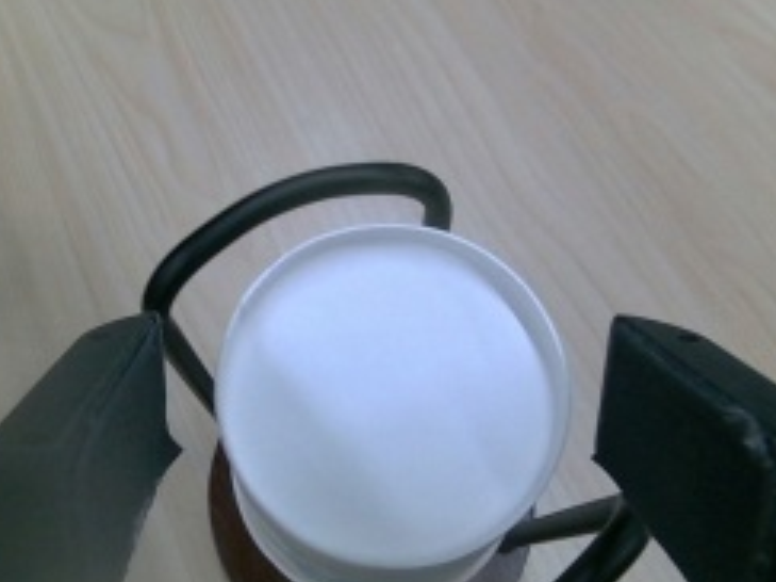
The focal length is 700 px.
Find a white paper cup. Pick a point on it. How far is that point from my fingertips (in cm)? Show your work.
Where the fingertips would meet: at (376, 356), depth ≈ 11.2 cm
White paper cup: at (391, 388), depth ≈ 10.7 cm
Ahead = object depth − fingertip depth = 10.7 − 11.2 = -0.5 cm
Right of the fingertips ≈ 0.2 cm
Down from the fingertips ≈ 0.5 cm
Distance = √(ahead² + right² + down²) = √((-0.5)² + 0.2² + 0.5²) = 0.7 cm
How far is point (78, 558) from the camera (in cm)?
6.7
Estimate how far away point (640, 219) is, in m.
0.272
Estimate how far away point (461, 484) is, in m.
0.101
